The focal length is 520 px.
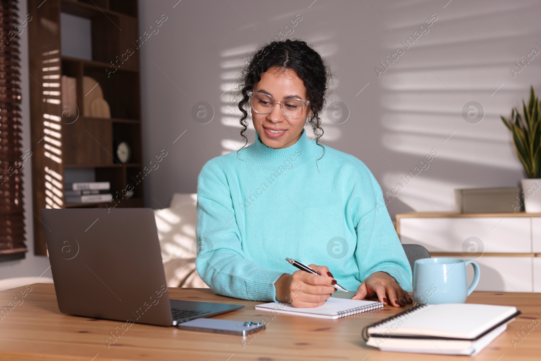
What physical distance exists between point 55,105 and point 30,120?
0.23m

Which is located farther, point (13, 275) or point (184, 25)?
point (184, 25)

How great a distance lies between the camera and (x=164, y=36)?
182 inches

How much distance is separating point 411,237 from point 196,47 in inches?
96.1

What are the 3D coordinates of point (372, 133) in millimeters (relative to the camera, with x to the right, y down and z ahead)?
(777, -357, 3953)

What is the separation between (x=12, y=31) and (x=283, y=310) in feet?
11.6

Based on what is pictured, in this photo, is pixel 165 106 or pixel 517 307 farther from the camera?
pixel 165 106

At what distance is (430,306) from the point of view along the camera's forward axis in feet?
3.29

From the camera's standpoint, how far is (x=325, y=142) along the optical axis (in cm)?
407

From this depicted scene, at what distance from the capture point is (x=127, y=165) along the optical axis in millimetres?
4477

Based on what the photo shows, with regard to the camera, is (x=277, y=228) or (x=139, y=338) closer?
(x=139, y=338)

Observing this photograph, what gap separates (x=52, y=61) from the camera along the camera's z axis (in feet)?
12.6

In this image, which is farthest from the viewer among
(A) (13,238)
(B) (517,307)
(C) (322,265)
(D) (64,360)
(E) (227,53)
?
(E) (227,53)

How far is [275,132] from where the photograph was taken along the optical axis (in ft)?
5.47

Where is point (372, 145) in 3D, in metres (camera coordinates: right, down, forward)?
(0.78, -0.26, 3.95)

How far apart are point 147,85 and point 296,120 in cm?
335

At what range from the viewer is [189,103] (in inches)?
179

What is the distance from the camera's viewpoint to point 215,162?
5.58ft

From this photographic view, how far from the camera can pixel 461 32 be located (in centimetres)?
375

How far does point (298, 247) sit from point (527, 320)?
2.37 feet

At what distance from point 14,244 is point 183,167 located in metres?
1.48

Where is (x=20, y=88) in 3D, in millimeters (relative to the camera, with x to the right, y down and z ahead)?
(-1827, -673, 3770)

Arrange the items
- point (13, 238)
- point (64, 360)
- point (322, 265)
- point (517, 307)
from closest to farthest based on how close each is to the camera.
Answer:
1. point (64, 360)
2. point (517, 307)
3. point (322, 265)
4. point (13, 238)
